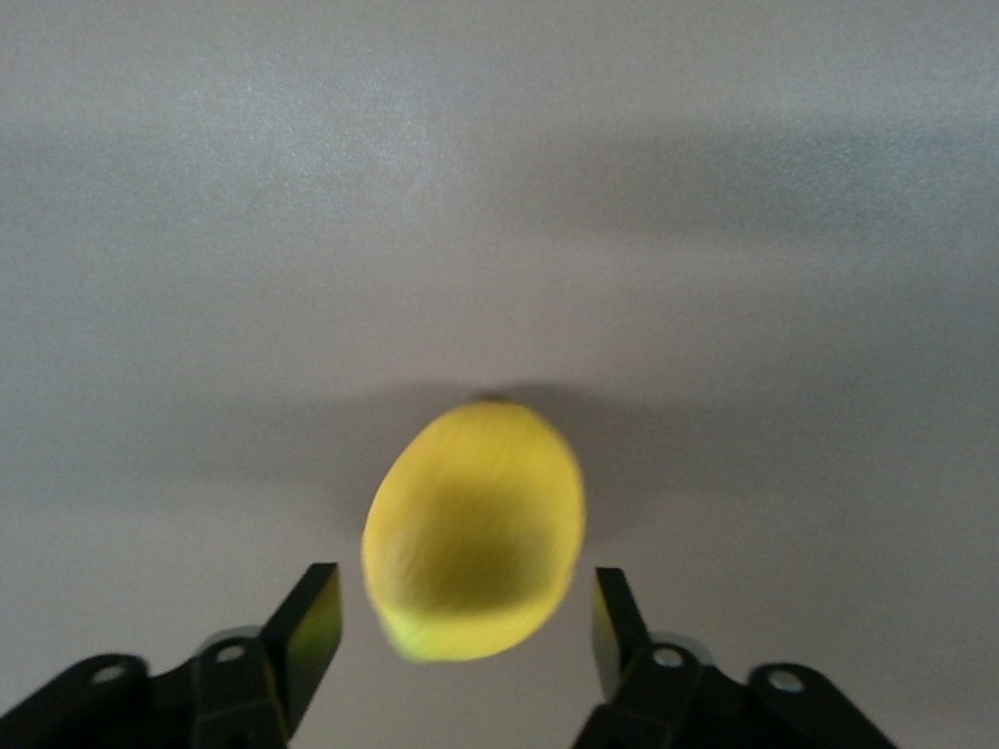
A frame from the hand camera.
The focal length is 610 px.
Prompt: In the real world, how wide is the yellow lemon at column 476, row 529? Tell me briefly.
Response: The yellow lemon at column 476, row 529 is roughly 72 mm across.

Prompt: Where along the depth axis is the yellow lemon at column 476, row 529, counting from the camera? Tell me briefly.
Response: The distance from the camera to the yellow lemon at column 476, row 529 is 179 mm.

